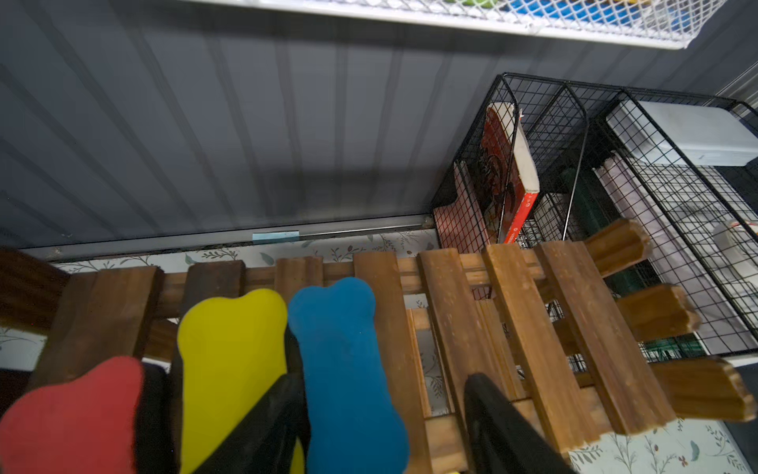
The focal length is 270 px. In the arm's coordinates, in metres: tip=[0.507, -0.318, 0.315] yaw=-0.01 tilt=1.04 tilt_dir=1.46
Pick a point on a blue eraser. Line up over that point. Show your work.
Blue eraser: pixel (348, 361)
Spot straight below the gripper: (378, 387)
Gap right in the picture ≈ -0.011 m
Gap up in the picture ≈ 0.008 m
Picture right, in the arm's axes = (cos(yaw), sin(yaw)) = (cos(-0.01), sin(-0.01)) = (1.000, -0.010)
Picture up, in the arm's axes = (-sin(yaw), cos(yaw)) = (0.010, 1.000)
Move = gap right × picture right + gap up × picture up = -0.011 × (1.000, -0.010) + 0.008 × (0.010, 1.000) = (-0.011, 0.008) m
New position = tip + move = (0.507, -0.318) + (-0.011, 0.008) = (0.496, -0.310) m
Distance to move = √((-0.011)² + 0.008²) = 0.014 m
Lined up before the move (within 0.02 m)? 0.014 < 0.02, so yes
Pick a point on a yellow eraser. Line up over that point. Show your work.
Yellow eraser: pixel (230, 353)
Spot straight below the gripper: (378, 387)
Gap right in the picture ≈ -0.055 m
Gap up in the picture ≈ 0.010 m
Picture right, in the arm's axes = (cos(yaw), sin(yaw)) = (cos(-0.01), sin(-0.01)) = (1.000, -0.010)
Picture up, in the arm's axes = (-sin(yaw), cos(yaw)) = (0.010, 1.000)
Move = gap right × picture right + gap up × picture up = -0.055 × (1.000, -0.010) + 0.010 × (0.010, 1.000) = (-0.055, 0.011) m
New position = tip + move = (0.507, -0.318) + (-0.055, 0.011) = (0.452, -0.307) m
Distance to move = √((-0.055)² + 0.011²) = 0.056 m
Lined up before the move (within 0.02 m)? 0.056 ≥ 0.02, so no
